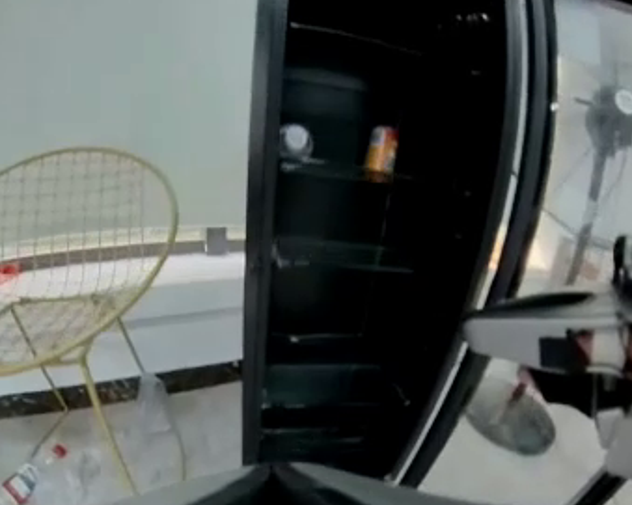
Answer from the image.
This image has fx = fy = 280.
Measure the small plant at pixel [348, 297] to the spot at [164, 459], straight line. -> no small plant in this image
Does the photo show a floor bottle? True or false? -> true
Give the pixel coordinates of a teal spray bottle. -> not found
